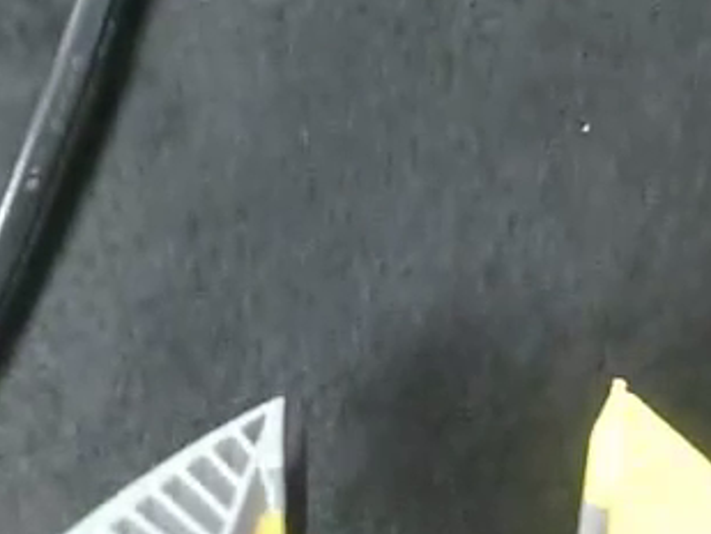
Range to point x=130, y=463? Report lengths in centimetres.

14.9 centimeters.

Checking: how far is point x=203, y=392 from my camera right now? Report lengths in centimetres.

14.9 centimeters.

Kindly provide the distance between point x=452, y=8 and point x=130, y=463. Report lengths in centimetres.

7.9 centimeters.

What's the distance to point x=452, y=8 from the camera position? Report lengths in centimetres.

14.6 centimeters.

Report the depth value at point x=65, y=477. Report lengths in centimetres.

14.9 centimeters.

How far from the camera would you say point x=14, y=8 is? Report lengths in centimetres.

14.5 centimeters.

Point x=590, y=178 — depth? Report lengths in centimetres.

14.8 centimeters.

